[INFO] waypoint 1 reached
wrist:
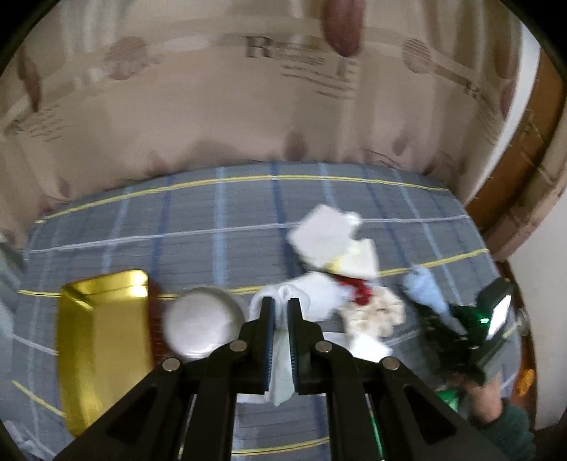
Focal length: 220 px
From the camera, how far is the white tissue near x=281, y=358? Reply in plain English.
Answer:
I'd estimate 4.8 in.
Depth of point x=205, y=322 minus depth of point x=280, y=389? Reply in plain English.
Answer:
Point x=205, y=322 is farther by 4.1 in.
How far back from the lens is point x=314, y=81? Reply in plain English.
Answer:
About 10.8 in.
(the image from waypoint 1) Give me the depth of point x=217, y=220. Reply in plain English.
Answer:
The depth is 14.0 in.
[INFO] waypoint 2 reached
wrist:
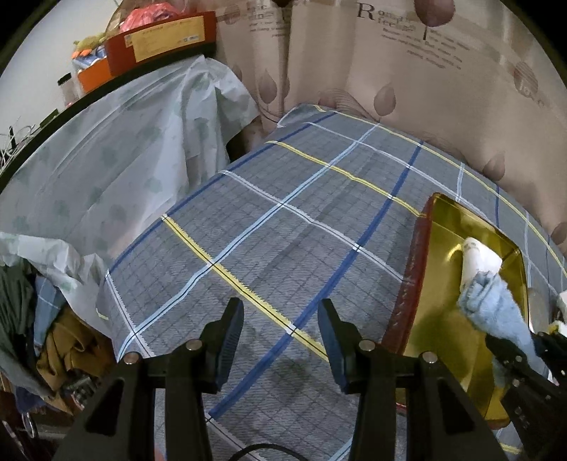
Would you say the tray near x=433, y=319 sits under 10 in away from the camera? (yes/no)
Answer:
Yes
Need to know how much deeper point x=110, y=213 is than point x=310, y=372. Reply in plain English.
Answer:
Approximately 13.9 in.
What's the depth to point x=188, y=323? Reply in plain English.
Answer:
About 7.0 in.
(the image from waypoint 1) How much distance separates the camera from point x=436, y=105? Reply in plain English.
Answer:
Maybe 12.9 in.
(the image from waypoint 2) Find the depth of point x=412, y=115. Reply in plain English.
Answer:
13.6 in, roughly.
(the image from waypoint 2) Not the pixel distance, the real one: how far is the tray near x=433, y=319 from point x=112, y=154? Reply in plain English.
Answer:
Close to 29.2 in.
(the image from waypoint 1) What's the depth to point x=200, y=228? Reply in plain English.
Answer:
Looks like 13.5 in.
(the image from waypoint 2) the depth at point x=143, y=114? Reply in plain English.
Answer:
It's about 17.2 in away.
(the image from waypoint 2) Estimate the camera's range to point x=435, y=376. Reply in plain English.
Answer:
2.1 in or so.
